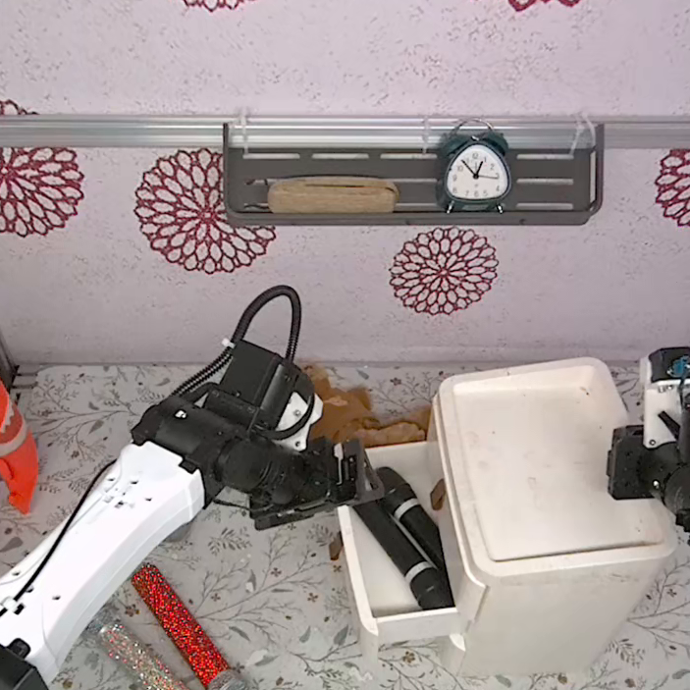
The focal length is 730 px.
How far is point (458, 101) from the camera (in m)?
0.94
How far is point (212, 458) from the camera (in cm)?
56.1
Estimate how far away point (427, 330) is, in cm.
124.3
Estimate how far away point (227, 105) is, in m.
0.94
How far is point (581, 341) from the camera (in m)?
1.26
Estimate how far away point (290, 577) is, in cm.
98.8
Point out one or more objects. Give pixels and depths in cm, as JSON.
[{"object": "green alarm clock on shelf", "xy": [475, 168], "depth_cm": 91.8}, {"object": "tan pouch on shelf", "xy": [284, 195], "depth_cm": 90.4}]
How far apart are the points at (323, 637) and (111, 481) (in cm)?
48.6
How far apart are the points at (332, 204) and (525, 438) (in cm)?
37.2
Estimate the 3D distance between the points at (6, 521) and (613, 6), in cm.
102.3
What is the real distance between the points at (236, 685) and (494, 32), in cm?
83.2
